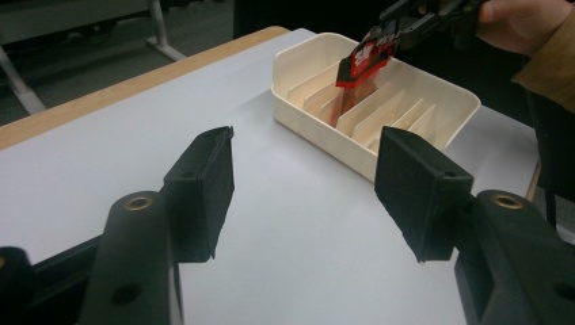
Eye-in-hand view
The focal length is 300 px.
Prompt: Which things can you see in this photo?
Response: A table, a divided tray, dark gripper fingers, a red and black item, and part of a person's hand.

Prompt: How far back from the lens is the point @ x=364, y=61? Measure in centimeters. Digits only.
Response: 33.2

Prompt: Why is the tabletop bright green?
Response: It isn't green; it's white or pale grey.

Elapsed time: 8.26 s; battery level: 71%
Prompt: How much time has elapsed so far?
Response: The elapsed time is 8.26 s.

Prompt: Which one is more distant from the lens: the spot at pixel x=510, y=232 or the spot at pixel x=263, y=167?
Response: spot at pixel x=263, y=167

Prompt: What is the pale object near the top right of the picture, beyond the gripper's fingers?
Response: It is a cream-coloured tray with dividers inside.

